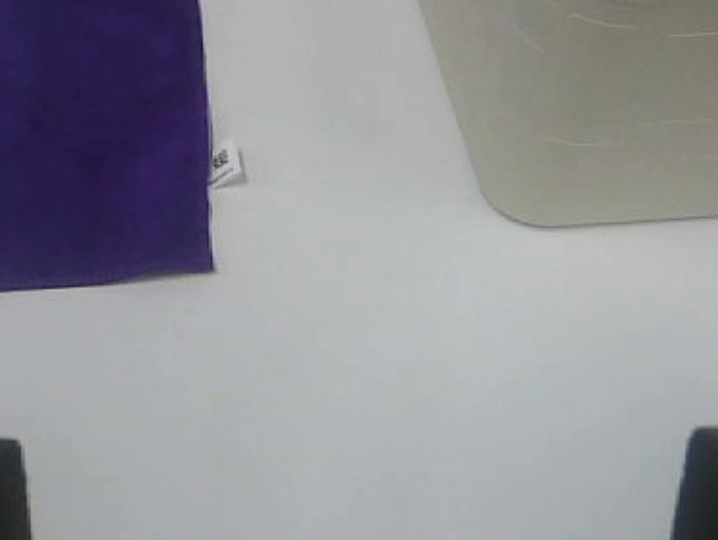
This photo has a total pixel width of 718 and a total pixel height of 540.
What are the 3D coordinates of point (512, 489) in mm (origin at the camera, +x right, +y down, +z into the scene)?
(60, 87, 381)

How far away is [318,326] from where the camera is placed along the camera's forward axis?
42.4cm

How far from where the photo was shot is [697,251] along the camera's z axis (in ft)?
1.539

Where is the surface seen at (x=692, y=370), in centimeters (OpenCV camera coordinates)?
(14.6, 4.4, 42.4)

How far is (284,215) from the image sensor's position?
464mm

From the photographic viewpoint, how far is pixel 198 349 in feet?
1.351

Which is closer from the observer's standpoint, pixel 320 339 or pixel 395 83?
pixel 320 339

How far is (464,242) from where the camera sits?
46.1 cm

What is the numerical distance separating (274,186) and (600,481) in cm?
20.7

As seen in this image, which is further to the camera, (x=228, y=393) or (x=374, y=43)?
(x=374, y=43)

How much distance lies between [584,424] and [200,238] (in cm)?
18.8

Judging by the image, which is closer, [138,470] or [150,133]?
[138,470]

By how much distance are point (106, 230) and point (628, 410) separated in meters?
0.244

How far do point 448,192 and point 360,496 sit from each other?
173mm

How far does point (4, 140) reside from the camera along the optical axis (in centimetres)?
45.9

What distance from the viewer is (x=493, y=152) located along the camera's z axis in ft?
1.457

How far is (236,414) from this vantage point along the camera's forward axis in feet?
1.288
